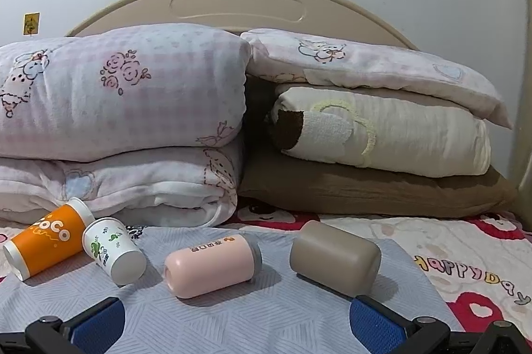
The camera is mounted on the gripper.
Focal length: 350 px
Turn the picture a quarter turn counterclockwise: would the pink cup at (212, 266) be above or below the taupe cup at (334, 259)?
Below.

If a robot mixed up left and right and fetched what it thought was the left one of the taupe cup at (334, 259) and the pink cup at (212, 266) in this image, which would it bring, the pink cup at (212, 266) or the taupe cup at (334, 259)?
The taupe cup.

